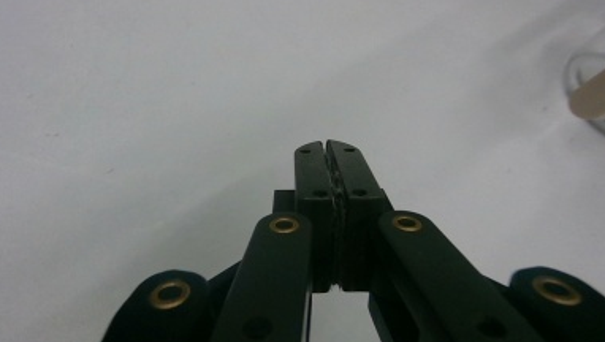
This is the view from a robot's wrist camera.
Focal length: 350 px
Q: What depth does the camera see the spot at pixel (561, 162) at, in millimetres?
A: 194 millimetres
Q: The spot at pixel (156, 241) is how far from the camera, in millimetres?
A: 142 millimetres
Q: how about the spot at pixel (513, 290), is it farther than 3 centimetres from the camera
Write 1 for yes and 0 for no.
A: 1
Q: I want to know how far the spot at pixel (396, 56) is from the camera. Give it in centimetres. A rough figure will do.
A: 21 centimetres
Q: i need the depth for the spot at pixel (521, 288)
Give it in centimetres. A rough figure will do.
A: 6 centimetres
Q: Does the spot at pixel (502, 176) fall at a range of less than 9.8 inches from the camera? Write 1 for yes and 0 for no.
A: 1
